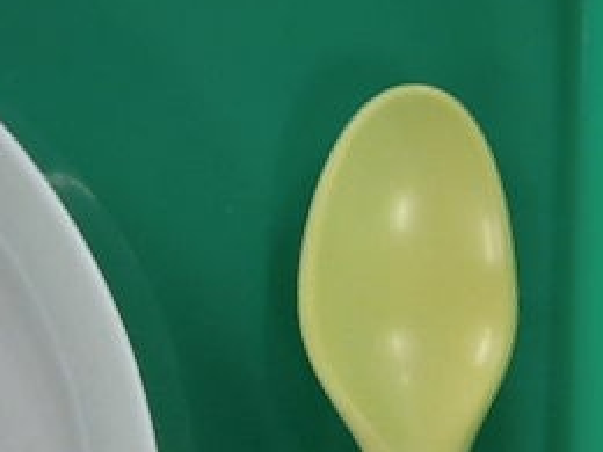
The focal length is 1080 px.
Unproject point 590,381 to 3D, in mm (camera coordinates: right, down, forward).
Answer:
(45, 24, 168)

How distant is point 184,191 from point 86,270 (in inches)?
1.14

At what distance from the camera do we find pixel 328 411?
0.170 meters

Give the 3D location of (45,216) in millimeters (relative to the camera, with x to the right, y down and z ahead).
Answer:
(-35, -1, 150)

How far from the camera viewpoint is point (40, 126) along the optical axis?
0.173 metres

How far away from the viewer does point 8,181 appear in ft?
0.501

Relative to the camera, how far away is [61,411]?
0.165 metres

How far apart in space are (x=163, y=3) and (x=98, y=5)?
10 millimetres

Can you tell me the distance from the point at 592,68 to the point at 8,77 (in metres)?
0.094

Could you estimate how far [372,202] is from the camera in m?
0.159

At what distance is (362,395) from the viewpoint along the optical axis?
15.5 centimetres

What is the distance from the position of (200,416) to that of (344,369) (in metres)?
0.027

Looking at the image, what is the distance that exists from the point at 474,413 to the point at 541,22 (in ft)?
0.214

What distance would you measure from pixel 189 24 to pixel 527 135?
5.8 cm

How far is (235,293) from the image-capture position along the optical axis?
0.171 meters

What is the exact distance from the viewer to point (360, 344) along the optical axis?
0.156 metres

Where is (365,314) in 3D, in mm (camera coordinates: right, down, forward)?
(9, 13, 157)

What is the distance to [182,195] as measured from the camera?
0.565 ft
